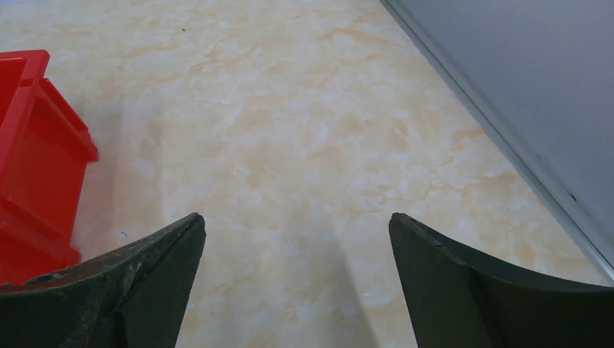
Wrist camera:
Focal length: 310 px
The spot at 506,109 or the spot at 384,292, farther from camera?
spot at 506,109
Tell me the distance between the camera and the spot at 347,127. I need it in centimeters. Leave out the unit.
28.1
Estimate how far from the lens the spot at 525,85 is. I need it in centimeters. Leave out the unit.
31.5
Distance of the spot at 19,139 from camera < 9 centimetres? Return a boolean.
false
Is the spot at 347,56 nearer the camera than the spot at 167,205, or is it the reverse?
spot at 167,205
how far between the spot at 19,139 and the spot at 525,85
I need it in centimeters. Leave out the unit.
41.3
